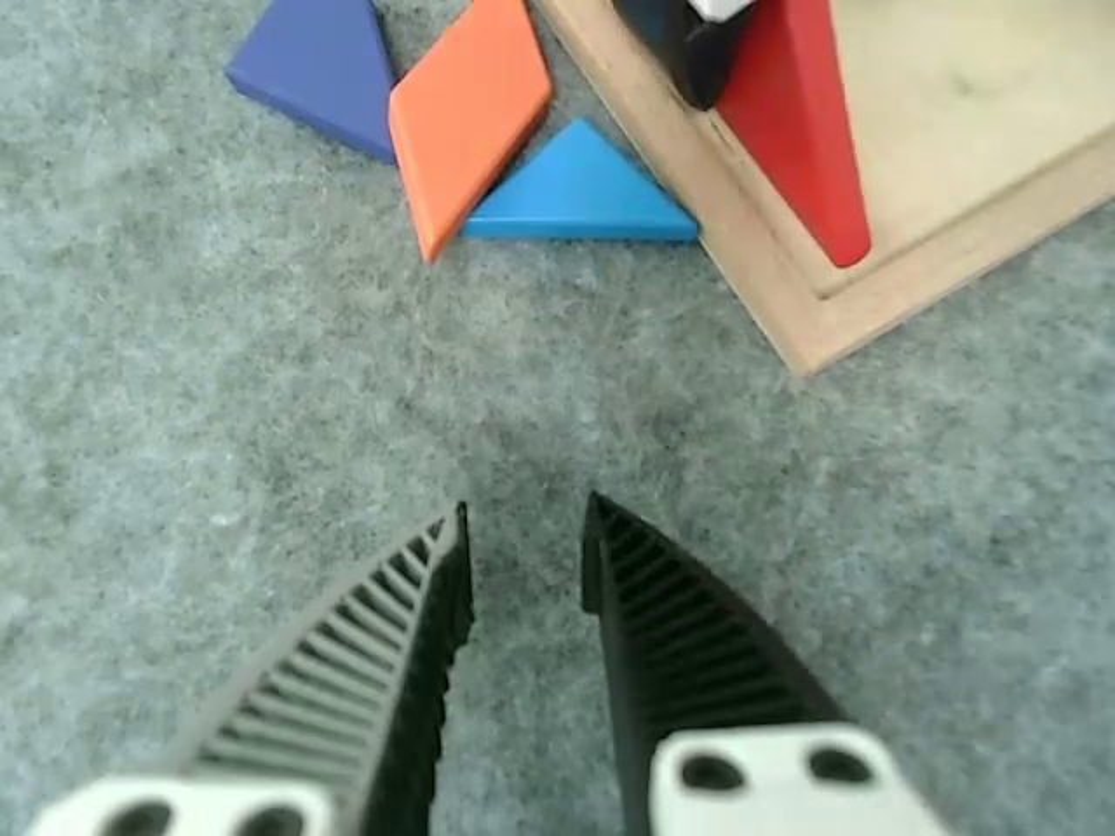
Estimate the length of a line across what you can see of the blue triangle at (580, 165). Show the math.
Actual size: about 2.4 cm
Edges: (579, 237), (581, 119)
Apparent size = sqrt((581 - 579)^2 + (237 - 119)^2) = 118 px
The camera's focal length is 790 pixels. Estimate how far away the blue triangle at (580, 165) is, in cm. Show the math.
Depth = focal length * actual size / apparent size = 790 * 2.4 / 118 = 16.1 cm
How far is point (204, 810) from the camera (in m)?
0.069
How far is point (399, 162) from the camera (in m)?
0.156
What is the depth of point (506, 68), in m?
0.159
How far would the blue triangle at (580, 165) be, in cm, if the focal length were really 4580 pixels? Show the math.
Depth = focal length * actual size / apparent size = 4580 * 2.4 / 118 = 93.2 cm
